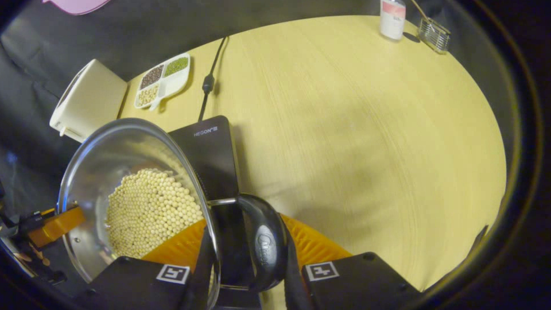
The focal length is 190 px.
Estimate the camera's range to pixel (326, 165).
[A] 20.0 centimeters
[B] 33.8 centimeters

A

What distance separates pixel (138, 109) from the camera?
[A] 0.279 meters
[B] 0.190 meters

A

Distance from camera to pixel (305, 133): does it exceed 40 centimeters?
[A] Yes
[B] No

B

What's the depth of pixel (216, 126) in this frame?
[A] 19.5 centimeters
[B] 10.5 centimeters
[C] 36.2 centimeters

A

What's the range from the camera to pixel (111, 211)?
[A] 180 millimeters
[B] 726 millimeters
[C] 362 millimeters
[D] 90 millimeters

A

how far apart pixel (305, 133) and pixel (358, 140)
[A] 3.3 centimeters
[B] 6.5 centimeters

B

